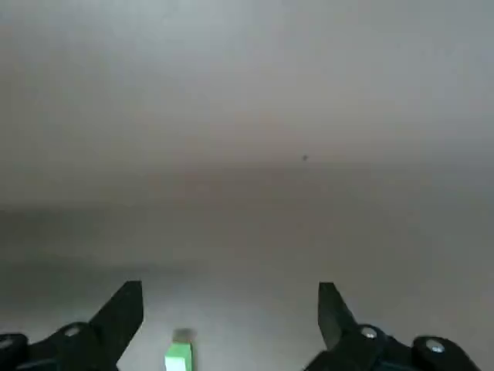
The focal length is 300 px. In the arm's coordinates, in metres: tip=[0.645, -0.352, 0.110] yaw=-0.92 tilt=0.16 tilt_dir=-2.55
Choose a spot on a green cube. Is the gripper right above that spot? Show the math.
Green cube: pixel (178, 358)
Going straight down, the gripper lands at: (242, 209)
Error right in the image ≈ -0.064 m
Error up in the image ≈ -0.149 m
Image right, in the arm's axes = (cos(yaw), sin(yaw)) = (cos(-0.92), sin(-0.92)) = (0.606, -0.796)
Image up, in the arm's axes = (-sin(yaw), cos(yaw)) = (0.796, 0.606)
Move = error right × image right + error up × image up = -0.064 × (0.606, -0.796) + (-0.149) × (0.796, 0.606) = (-0.157, -0.039) m
Target = tip + move = (0.645, -0.352) + (-0.157, -0.039) = (0.488, -0.391) m
Distance to move = √((-0.157)² + (-0.039)²) = 0.162 m
Lined up (within 0.02 m)? 0.162 ≥ 0.02, so no
